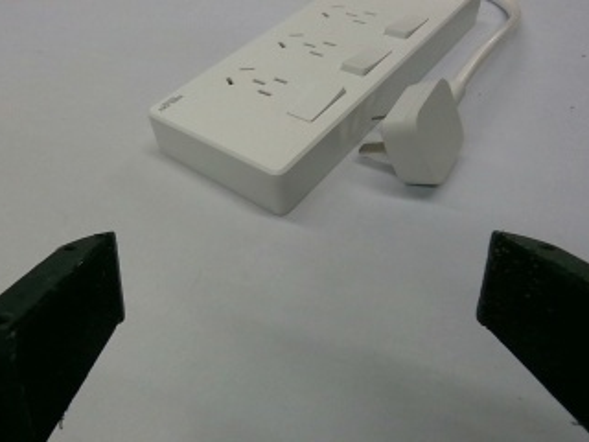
If I'm looking through this camera, how far away is point x=470, y=52?
A) 256 millimetres
B) 148 millimetres
C) 441 millimetres
A)

Depth to point x=223, y=139, please.
A) 174 millimetres
B) 611 millimetres
C) 326 millimetres
A)

Depth-wise, which is further back, point x=151, y=21 or point x=109, y=306?
A) point x=109, y=306
B) point x=151, y=21
B)

Compare the depth of point x=444, y=96 and point x=207, y=87; which is closer to the camera?
A) point x=444, y=96
B) point x=207, y=87
A)

